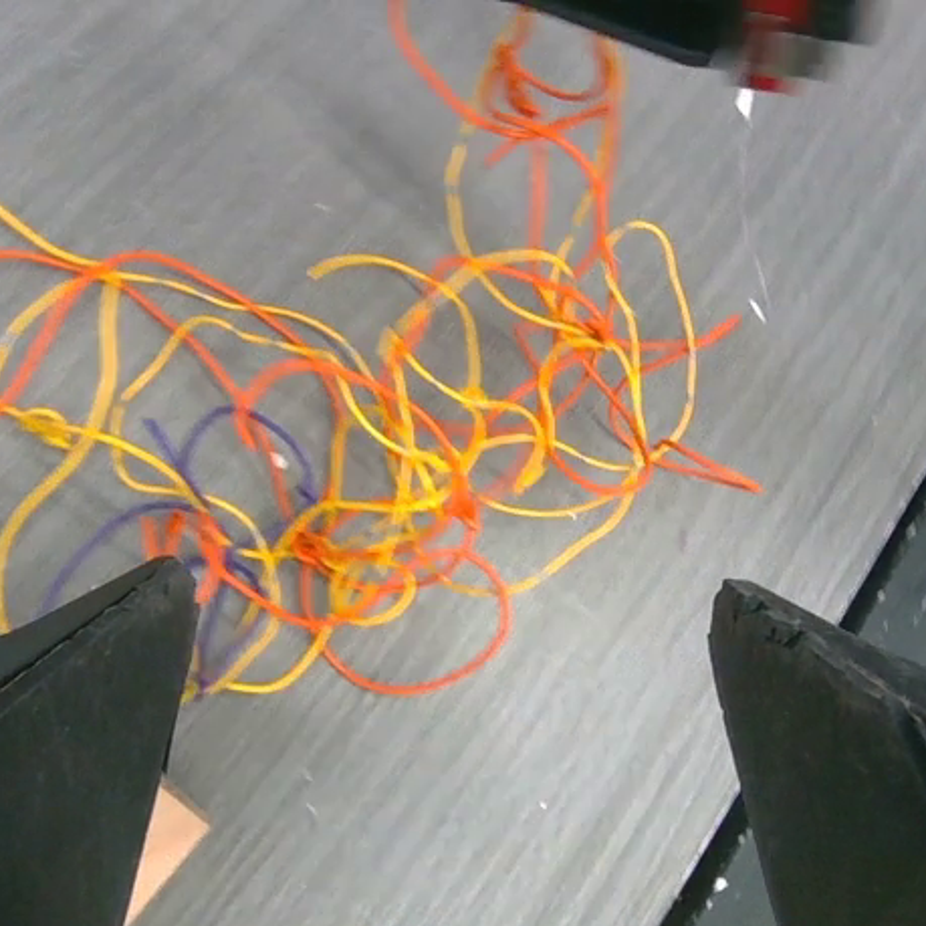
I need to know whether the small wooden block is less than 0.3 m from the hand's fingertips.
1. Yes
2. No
1. Yes
